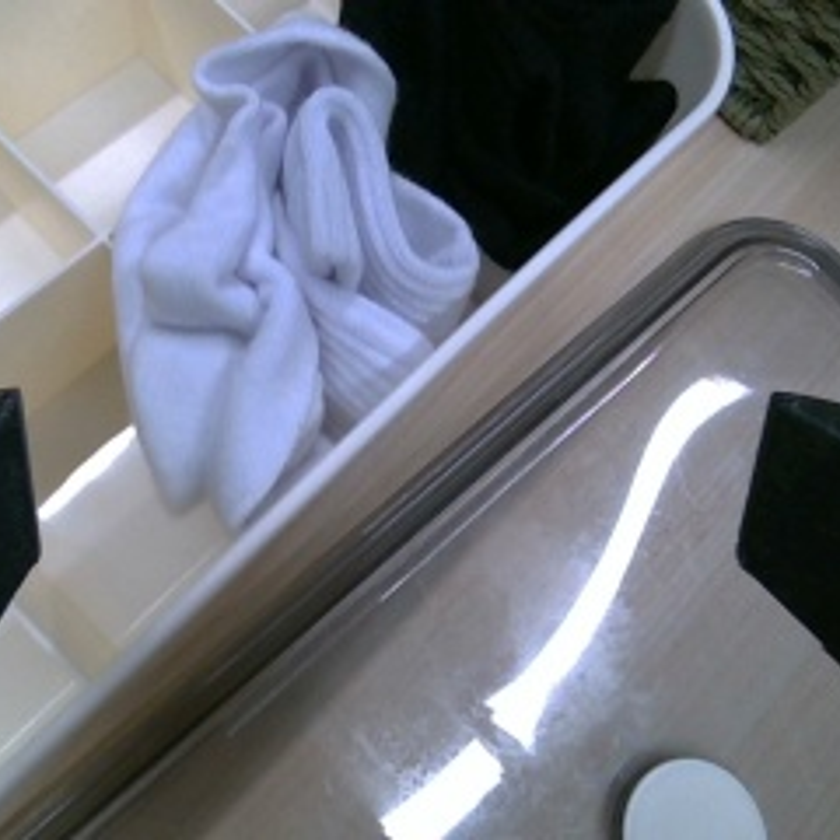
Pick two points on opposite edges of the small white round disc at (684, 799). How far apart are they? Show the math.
True size ~ 2.9 cm
Edges: (631, 799), (750, 799)
Size in pixels = 750 - 631 = 119 px
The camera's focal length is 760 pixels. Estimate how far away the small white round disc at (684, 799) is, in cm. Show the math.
Distance = focal length * true size / size in pixels = 760 * 2.9 / 119 = 18.5 cm
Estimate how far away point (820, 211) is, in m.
0.233
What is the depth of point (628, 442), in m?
0.205
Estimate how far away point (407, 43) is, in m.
0.150
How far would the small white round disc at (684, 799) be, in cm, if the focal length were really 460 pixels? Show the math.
Distance = focal length * true size / size in pixels = 460 * 2.9 / 119 = 11.2 cm
